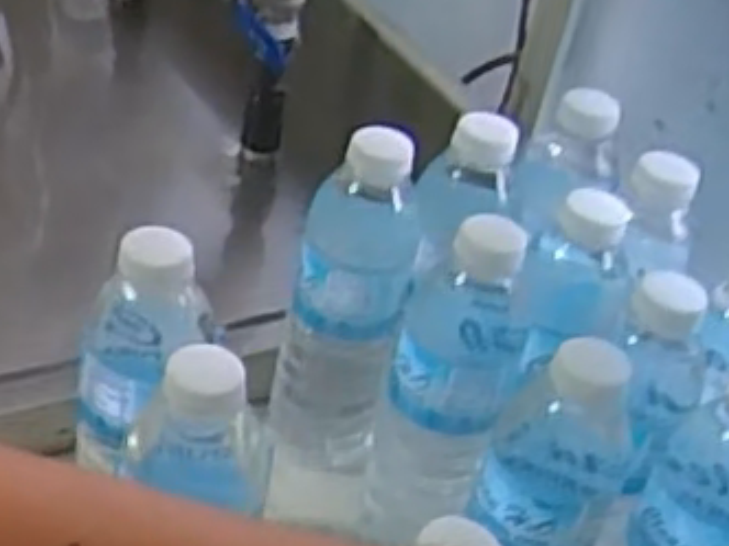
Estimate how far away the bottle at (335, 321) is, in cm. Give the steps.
Edge pixels: (383, 126), (315, 469)
True size ≈ 19.3 cm
Apparent size = √((383 - 315)² + (469 - 126)²) = 350 px
Focal length ≈ 1280 px
Distance from the camera = focal length × true size / apparent size = 1280 × 19.3 / 350 = 70.6 cm
